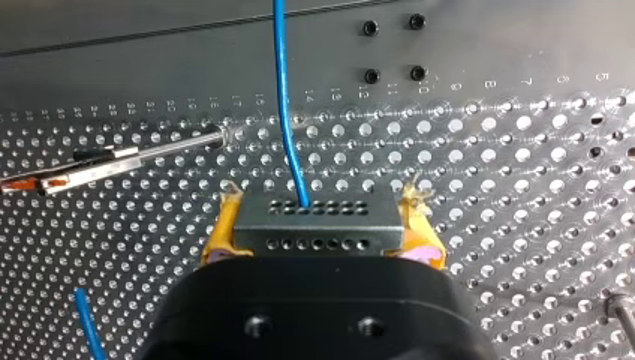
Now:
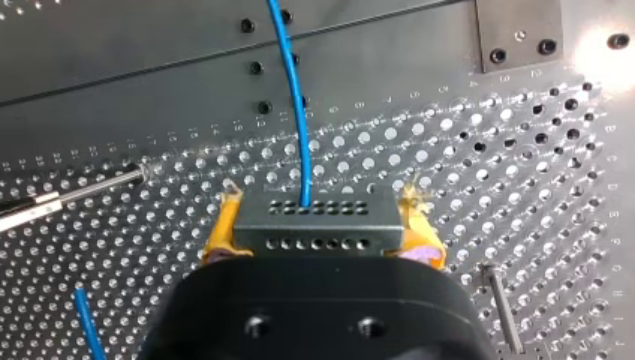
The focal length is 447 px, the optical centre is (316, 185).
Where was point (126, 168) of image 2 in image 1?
[205, 129]
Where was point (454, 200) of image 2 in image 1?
[590, 212]
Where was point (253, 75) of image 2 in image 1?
[364, 37]
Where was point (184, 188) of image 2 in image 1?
[265, 158]
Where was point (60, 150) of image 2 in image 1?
[135, 101]
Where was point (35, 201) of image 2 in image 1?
[112, 156]
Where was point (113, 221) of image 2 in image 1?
[183, 184]
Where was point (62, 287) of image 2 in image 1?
[120, 246]
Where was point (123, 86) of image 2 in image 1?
[212, 36]
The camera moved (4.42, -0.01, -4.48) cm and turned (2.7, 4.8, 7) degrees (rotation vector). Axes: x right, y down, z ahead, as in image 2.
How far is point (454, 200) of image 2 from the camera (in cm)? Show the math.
Match in image 1: (590, 212)
Lens distortion: small
With the camera's turn undone = (590, 212) rotated by (-2.7, -4.8, -7) degrees = (544, 201)
Parallax in x = 544 − 454 = 90 px
Pixels from centre = 544 − 316 = 228 px
Depth = (focal length × move right − pixels from centre × move ahead) ÷ parallax = (447 × 4.42 − 228 × (-4.48)) ÷ 90 = (1975.74 − (-1021.44)) ÷ 90 = 2997.18 ÷ 90 = 33.3 cm
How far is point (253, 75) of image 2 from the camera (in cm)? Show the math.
Match in image 1: (364, 37)
Lens distortion: small
With the camera's turn undone = (364, 37) rotated by (-2.7, -4.8, -7) degrees = (309, 58)
Parallax in x = 309 − 253 = 56 px
Pixels from centre = 309 − 316 = -7 px
Depth = (focal length × move right − pixels from centre × move ahead) ÷ parallax = (447 × 4.42 − (-7) × (-4.48)) ÷ 56 = (1975.74 − 31.36) ÷ 56 = 1944.38 ÷ 56 = 34.7 cm
